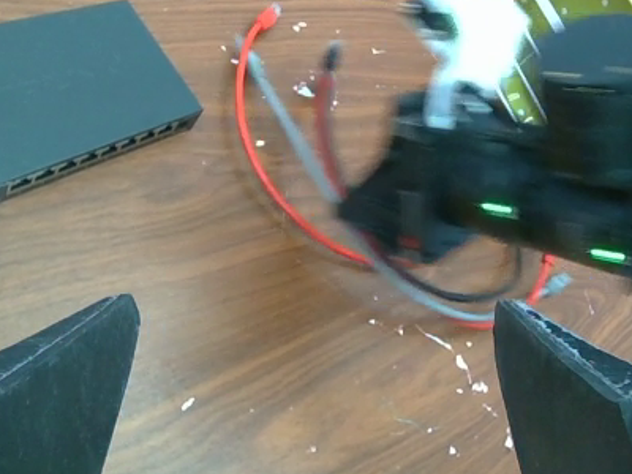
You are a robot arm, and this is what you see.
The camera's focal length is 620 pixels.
Input: Quick one: depth of the surface at 73,33? Measure in millimetres.
Output: about 403 millimeters
Input: In terms of distance to the camera, which is greater: the surface at 245,190 or the surface at 27,312?
Output: the surface at 245,190
Input: Of the surface at 169,313 and the surface at 395,43, which is a longer way from the camera?
Output: the surface at 395,43
Input: What distance is the surface at 561,424 from the camera at? Measure in millimetres.
Output: about 102 millimeters
Input: Depth estimate for the surface at 120,95, please. Measure in millimetres.
Output: about 402 millimeters
